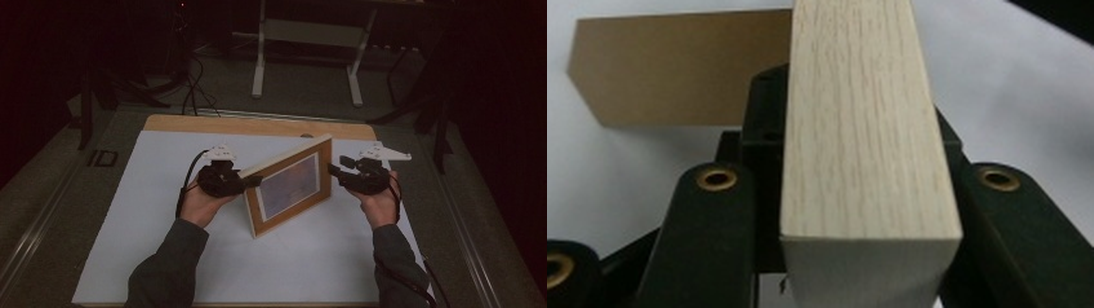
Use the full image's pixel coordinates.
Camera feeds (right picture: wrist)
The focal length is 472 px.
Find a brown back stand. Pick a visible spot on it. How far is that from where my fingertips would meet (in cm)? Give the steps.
Where the fingertips would meet: pixel (828, 118), depth ≈ 11.2 cm
Brown back stand: pixel (676, 61), depth ≈ 23.8 cm
Forward = object depth - fingertip depth = 23.8 - 11.2 = 12.6 cm
Right of the fingertips ≈ -6.5 cm
Down from the fingertips ≈ -2.1 cm
Distance = √(forward² + right² + down²) = √(12.6² + (-6.5)² + (-2.1)²) = 14.3 cm
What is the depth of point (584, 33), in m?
0.266
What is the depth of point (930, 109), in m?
0.074
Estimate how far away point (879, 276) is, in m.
0.067
